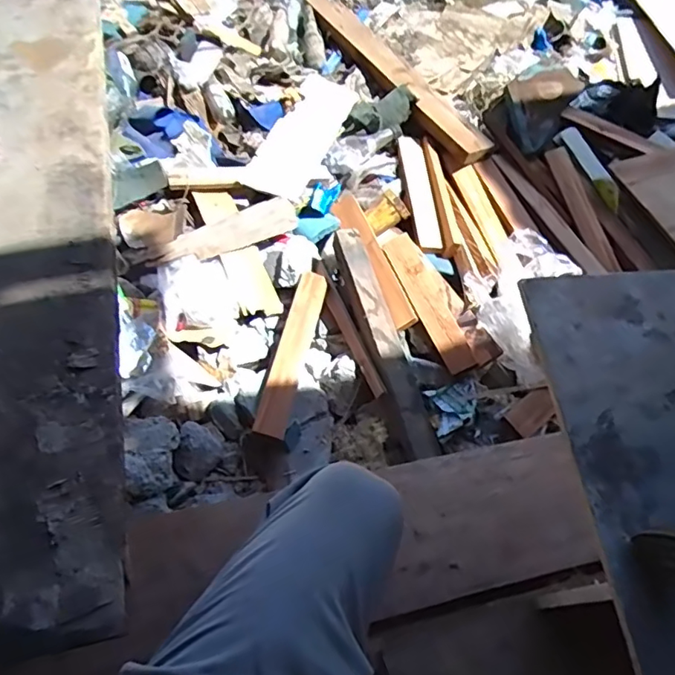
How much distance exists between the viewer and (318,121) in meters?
1.314

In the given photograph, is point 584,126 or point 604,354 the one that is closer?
point 604,354

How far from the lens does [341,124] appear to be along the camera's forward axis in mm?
1324

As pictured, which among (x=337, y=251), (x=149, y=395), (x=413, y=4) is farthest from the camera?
(x=413, y=4)

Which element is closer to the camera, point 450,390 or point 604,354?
point 604,354

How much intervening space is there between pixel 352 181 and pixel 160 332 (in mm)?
546

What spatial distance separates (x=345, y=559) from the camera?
54.1 centimetres

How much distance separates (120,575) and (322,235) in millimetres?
848

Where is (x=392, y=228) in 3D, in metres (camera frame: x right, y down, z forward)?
(0.114, -0.228, 1.160)

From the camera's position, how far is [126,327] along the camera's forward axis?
103.2cm

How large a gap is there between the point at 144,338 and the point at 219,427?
217 millimetres

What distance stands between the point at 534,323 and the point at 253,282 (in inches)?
27.94

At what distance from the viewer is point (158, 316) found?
40.90 inches

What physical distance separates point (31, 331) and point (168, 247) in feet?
1.979

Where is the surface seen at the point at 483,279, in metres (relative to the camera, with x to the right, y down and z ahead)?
(0.280, -0.110, 1.062)

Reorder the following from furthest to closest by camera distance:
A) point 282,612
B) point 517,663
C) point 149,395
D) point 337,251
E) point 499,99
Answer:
point 499,99 > point 337,251 > point 149,395 > point 517,663 > point 282,612

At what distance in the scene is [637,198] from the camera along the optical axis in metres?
1.228

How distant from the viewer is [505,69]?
146.2cm

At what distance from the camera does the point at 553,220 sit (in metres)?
1.249

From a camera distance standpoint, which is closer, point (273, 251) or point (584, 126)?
point (273, 251)

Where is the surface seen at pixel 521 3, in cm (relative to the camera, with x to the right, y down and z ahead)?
(54.2, -98.4, 163.3)

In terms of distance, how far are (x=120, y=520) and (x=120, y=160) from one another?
1.027m

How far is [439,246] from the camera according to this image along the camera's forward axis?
114.9cm
